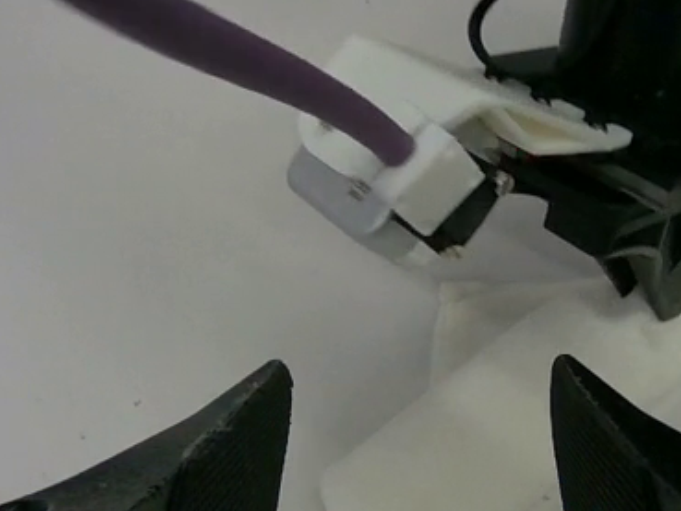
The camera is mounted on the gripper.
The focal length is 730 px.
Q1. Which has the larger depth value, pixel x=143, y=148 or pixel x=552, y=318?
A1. Pixel x=143, y=148, it's more distant.

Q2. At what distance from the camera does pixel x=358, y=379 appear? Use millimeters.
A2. Somewhere near 332 mm.

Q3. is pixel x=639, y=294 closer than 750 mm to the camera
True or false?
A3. true

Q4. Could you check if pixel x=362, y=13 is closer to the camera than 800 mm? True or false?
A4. true

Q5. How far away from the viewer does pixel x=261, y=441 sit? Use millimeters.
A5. Estimated at 123 mm.

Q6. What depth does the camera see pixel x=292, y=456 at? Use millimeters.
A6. Its depth is about 321 mm.

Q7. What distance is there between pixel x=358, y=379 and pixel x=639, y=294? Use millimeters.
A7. Close to 133 mm.

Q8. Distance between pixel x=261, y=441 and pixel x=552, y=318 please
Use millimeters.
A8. roughly 223 mm

